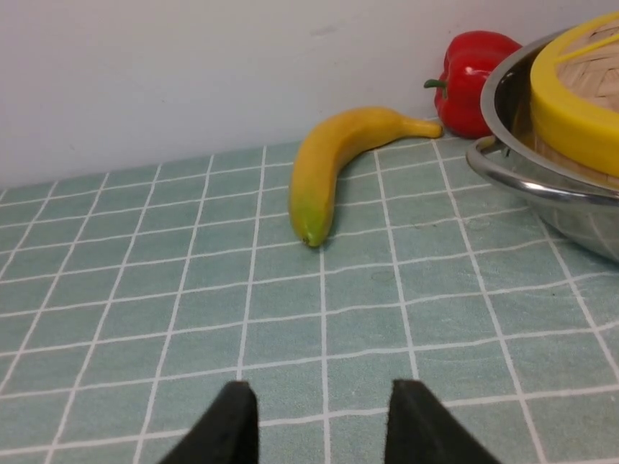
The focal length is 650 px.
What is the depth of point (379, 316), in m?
0.36
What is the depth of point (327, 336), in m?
0.36
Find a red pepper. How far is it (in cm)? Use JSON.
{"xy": [479, 49], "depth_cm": 48.2}
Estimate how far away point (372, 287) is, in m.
0.39
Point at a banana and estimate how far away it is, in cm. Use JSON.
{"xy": [367, 126], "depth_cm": 50.6}
